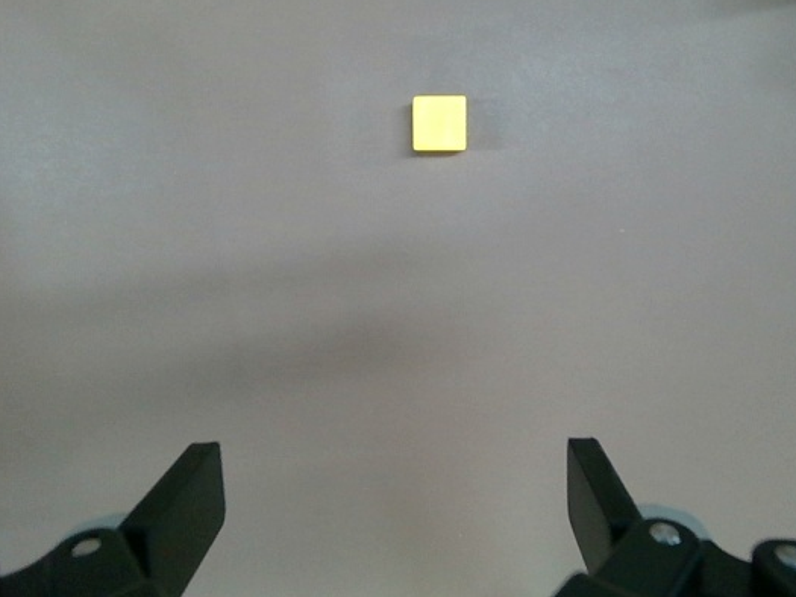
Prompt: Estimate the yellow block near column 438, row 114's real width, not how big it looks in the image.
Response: around 5.0cm

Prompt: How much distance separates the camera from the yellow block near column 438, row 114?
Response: around 55.5cm

